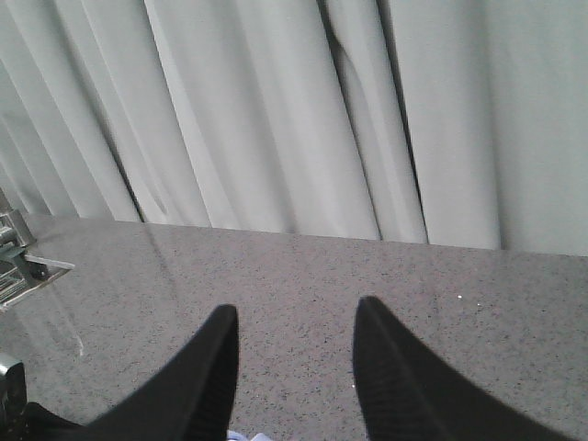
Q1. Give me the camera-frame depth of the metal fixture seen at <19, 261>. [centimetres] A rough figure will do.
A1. 102 cm

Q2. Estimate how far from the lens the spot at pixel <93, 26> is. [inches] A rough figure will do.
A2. 30 in

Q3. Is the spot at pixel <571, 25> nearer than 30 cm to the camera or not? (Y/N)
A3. N

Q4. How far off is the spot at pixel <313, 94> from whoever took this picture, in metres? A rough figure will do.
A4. 0.63 m

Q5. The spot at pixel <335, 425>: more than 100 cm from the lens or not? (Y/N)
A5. N

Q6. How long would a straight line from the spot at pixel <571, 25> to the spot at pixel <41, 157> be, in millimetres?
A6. 1150 mm

